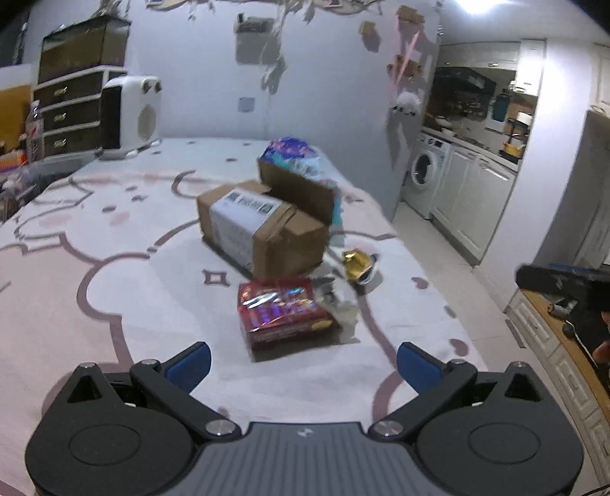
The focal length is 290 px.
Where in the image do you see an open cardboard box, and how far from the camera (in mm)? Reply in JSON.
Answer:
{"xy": [259, 229], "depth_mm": 250}

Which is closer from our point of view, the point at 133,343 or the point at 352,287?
the point at 133,343

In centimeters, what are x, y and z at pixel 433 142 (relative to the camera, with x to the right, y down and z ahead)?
(128.3, -136.5, 240.9)

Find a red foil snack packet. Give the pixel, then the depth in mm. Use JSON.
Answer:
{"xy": [282, 311], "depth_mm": 212}

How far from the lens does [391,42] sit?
28.85 inches

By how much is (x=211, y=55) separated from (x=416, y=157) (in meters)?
2.559

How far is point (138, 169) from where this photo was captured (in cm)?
53.4

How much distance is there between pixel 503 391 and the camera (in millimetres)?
67

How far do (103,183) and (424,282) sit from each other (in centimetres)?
57.9

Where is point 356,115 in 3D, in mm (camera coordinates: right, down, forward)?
(189, -601, 917)

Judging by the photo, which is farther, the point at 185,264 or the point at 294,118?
the point at 294,118

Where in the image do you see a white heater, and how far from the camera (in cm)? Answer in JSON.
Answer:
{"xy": [132, 111], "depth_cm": 54.5}

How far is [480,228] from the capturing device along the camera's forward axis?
1.891 metres

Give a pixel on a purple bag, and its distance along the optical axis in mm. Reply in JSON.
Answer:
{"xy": [292, 151], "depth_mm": 594}

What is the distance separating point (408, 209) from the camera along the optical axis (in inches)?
111.37

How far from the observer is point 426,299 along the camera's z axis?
295 mm

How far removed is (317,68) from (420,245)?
1.714 m

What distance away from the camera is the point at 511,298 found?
1546mm

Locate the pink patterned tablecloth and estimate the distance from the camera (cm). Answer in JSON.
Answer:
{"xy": [114, 290], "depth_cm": 23.0}

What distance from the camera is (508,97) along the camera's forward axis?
1788 mm

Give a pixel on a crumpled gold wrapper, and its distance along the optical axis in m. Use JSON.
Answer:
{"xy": [358, 263], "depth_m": 0.299}

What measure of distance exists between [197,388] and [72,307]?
0.503 feet

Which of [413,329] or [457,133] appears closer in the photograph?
[413,329]
